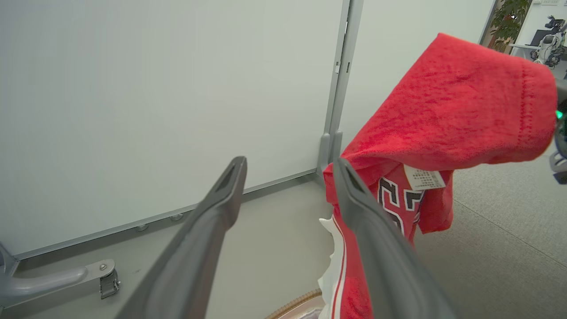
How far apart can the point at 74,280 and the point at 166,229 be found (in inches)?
9.39

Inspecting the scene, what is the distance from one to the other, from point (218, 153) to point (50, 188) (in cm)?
36.6

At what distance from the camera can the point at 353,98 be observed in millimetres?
799

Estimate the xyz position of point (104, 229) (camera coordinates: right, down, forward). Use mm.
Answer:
(-454, 195, 536)

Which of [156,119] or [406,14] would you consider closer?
[156,119]

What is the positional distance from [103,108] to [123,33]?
15.3 centimetres

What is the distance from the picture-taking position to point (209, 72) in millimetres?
507

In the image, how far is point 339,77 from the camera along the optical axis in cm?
73.3

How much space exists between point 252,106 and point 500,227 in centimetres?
56.6

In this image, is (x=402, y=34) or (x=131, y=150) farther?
(x=402, y=34)

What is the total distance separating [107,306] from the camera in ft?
1.480

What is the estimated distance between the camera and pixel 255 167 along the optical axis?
27.91 inches

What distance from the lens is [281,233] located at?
665mm

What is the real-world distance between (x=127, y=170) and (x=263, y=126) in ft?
1.194

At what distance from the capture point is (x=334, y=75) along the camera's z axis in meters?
0.713

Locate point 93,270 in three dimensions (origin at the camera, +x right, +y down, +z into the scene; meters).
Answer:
(-0.413, 0.256, 0.452)

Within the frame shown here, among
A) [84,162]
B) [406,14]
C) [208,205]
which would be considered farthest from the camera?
[406,14]

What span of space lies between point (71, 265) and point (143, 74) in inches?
20.25

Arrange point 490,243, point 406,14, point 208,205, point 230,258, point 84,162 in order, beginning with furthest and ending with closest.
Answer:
point 406,14
point 230,258
point 84,162
point 490,243
point 208,205

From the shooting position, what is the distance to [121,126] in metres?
0.459

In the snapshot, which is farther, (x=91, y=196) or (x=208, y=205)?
(x=91, y=196)

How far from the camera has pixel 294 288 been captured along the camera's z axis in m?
0.524

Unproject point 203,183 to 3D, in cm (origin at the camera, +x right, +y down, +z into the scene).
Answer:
(-23.0, 8.9, 63.3)
